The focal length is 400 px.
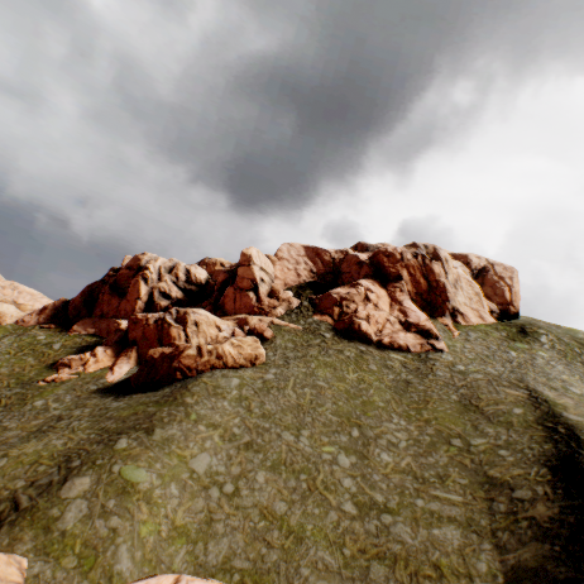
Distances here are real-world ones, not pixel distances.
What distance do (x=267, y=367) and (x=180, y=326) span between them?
11.7 m

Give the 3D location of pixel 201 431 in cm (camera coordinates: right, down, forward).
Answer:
(-576, 894, 2644)

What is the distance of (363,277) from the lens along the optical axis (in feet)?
175

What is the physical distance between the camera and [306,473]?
978 inches

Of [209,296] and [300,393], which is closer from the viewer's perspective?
[300,393]

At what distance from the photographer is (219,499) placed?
72.1ft

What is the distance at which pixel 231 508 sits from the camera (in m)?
21.6

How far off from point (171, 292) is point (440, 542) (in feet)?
144

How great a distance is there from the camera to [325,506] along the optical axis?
2253 cm

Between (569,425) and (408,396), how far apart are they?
38.1 ft

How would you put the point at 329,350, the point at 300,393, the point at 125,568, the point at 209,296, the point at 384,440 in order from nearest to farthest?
the point at 125,568 < the point at 384,440 < the point at 300,393 < the point at 329,350 < the point at 209,296

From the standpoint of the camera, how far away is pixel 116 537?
1864cm

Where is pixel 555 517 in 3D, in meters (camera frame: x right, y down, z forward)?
(12.91, 11.03, 19.84)

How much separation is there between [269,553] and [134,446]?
31.6ft

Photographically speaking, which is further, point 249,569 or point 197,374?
point 197,374

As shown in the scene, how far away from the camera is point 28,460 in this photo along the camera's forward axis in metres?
23.2

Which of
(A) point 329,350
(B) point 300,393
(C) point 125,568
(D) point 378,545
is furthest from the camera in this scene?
(A) point 329,350

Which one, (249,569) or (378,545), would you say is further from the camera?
(378,545)

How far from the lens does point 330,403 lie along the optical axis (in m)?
32.2

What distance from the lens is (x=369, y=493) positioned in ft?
77.5

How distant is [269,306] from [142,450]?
28.0 metres

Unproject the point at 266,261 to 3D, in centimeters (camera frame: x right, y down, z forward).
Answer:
(-345, -418, 5466)

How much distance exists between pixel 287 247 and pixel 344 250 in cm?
843
